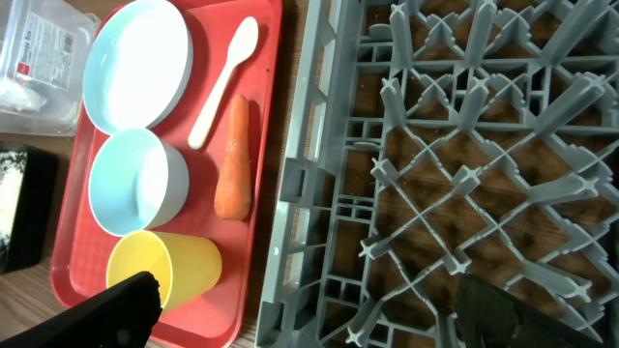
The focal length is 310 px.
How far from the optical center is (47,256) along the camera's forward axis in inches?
17.36

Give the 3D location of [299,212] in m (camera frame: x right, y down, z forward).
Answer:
(-0.005, 0.030, 0.240)

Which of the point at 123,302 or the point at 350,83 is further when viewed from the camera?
the point at 350,83

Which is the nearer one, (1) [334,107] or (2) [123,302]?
(2) [123,302]

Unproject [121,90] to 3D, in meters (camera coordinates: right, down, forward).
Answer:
(-0.250, -0.112, 0.420)

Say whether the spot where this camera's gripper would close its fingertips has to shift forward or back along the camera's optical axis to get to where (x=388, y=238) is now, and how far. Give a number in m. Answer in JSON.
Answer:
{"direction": "forward", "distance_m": 0.161}

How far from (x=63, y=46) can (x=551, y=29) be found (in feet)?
1.810

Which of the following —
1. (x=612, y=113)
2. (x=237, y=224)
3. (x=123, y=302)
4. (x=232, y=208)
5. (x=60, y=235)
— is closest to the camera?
(x=123, y=302)

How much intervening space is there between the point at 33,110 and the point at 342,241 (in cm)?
41.9

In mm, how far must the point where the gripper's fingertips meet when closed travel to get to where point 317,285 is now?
192

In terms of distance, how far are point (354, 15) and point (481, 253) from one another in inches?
8.98

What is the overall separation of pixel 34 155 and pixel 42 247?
134 mm

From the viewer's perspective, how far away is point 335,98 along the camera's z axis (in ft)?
0.842

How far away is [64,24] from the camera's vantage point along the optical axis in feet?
1.372

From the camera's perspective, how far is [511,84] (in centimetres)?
22.4

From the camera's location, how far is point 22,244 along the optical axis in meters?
0.423

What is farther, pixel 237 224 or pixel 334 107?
pixel 237 224

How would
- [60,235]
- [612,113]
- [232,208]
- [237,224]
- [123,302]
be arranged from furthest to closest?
[60,235] > [237,224] > [232,208] > [612,113] > [123,302]

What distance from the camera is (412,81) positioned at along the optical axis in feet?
0.904

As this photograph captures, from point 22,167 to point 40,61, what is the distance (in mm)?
145

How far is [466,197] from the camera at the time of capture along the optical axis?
0.242 meters

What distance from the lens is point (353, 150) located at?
0.955 ft

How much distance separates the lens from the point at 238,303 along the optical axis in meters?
0.313

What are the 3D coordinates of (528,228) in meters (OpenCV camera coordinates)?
(0.169, 0.042, 0.236)

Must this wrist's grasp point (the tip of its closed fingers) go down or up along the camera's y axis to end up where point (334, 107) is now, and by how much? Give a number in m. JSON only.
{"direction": "up", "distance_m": 0.088}

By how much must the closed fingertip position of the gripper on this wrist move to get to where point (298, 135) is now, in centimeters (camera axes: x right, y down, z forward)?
(-0.5, -6.0, 11.4)

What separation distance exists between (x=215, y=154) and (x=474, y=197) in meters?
0.261
